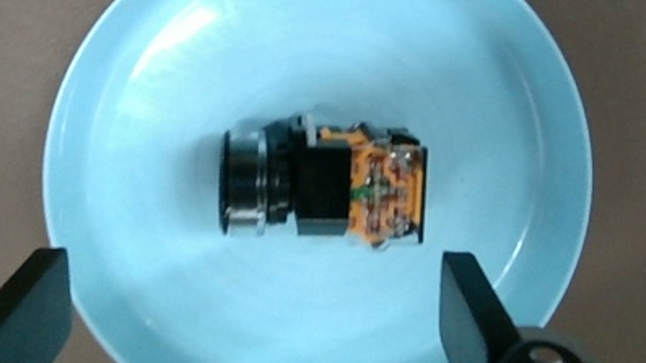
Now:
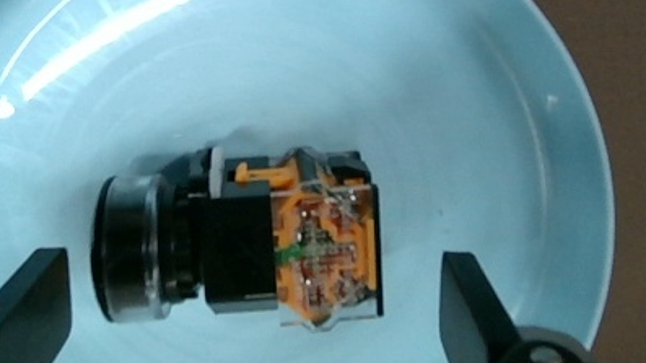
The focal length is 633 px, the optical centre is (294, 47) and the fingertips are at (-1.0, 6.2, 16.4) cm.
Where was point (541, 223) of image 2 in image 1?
[536, 194]
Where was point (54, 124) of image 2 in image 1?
[180, 90]
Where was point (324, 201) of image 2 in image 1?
[388, 155]
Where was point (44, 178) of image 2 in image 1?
[169, 128]
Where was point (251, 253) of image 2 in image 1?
[334, 188]
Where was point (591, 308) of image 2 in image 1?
[568, 263]
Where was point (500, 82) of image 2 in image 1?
[514, 84]
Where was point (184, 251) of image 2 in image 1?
[286, 184]
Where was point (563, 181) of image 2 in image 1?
[556, 164]
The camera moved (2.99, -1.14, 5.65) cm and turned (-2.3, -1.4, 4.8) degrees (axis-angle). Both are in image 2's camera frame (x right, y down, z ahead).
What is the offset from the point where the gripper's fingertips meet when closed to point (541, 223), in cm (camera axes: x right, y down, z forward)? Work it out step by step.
Match in image 1: (536, 194)
Lens distortion: small
Corrected for the turn = (536, 194) rotated by (2.3, 1.4, -4.8) degrees = (562, 147)
Shift in y = 147 - 223 = -76 px
Pixels from centre = 147 - 47 = 100 px
Depth = (focal length · move down - pixels from centre · move ahead) / shift = (633 · (-1.14) - 100 · 5.65) / (-76) = (-721.62 - 565) / (-76) = -1286.62 / (-76) = 16.9 cm
Right of the camera = (x - centre x) · depth / focal length = (541 - 294) · 16.9 / 633 = 6.6 cm
Down from the camera = (y - centre y) · depth / focal length = (223 - 47) · 16.9 / 633 = 4.7 cm
From the fingertips = (right, down, depth) - fingertips = (6.6, 4.7, 16.9) - (-1.0, 6.2, 16.4) = (7.6, -1.5, 0.5) cm
Between the fingers? no
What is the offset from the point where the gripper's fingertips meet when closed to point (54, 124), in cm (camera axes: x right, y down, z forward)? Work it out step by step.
Match in image 1: (180, 90)
Lens distortion: small
Corrected for the turn = (180, 90) rotated by (2.3, 1.4, -4.8) degrees = (199, 73)
Shift in x = 199 - 54 = 145 px
Pixels from centre = 199 - 294 = -95 px
Depth = (focal length · move right - pixels from centre · move ahead) / shift = (633 · 2.99 - (-95) · 5.65) / 145 = (1892.67 - (-536.75)) / 145 = 2429.42 / 145 = 16.8 cm
Right of the camera = (x - centre x) · depth / focal length = (54 - 294) · 16.8 / 633 = -6.4 cm
Down from the camera = (y - centre y) · depth / focal length = (124 - 47) · 16.8 / 633 = 2.0 cm
From the fingertips = (right, down, depth) - fingertips = (-6.4, 2.0, 16.8) - (-1.0, 6.2, 16.4) = (-5.4, -4.2, 0.4) cm
Between the fingers? no
